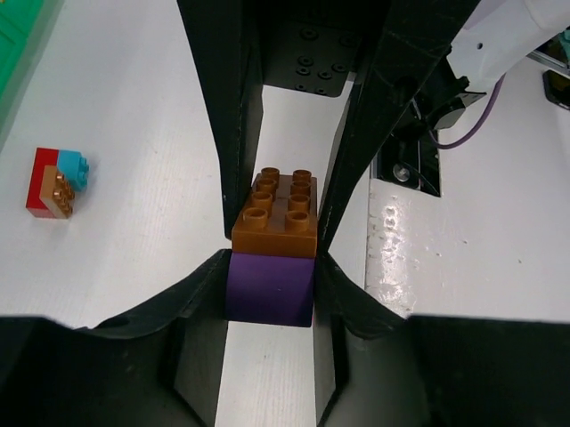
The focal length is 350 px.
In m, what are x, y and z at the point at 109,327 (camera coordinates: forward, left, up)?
(0.067, 0.034, -0.021)

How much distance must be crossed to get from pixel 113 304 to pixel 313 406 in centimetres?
24.2

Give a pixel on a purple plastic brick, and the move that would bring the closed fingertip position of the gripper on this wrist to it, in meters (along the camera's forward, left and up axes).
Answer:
(269,286), offset (-0.026, -0.001, -0.007)

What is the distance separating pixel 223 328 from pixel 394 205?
426mm

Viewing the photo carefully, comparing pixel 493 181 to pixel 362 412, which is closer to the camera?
pixel 362 412

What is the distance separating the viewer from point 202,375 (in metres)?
0.093

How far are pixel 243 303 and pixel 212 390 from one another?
29 mm

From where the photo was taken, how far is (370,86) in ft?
0.349

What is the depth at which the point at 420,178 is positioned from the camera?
1.726 feet

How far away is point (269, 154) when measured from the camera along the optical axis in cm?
45.9

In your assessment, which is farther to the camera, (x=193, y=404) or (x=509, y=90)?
(x=509, y=90)

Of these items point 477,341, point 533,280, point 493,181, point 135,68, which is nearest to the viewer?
point 477,341

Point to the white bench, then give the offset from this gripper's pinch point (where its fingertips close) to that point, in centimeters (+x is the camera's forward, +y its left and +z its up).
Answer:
[134, 133], offset (25.6, 16.7, 11.7)

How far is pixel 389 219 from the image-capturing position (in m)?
0.494

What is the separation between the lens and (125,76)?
0.422 m

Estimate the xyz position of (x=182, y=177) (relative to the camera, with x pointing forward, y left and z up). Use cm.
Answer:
(40.9, 11.7, 4.9)

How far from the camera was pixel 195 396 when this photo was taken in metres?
0.086

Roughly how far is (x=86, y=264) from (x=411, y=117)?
44.0 centimetres

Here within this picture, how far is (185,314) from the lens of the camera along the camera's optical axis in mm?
81
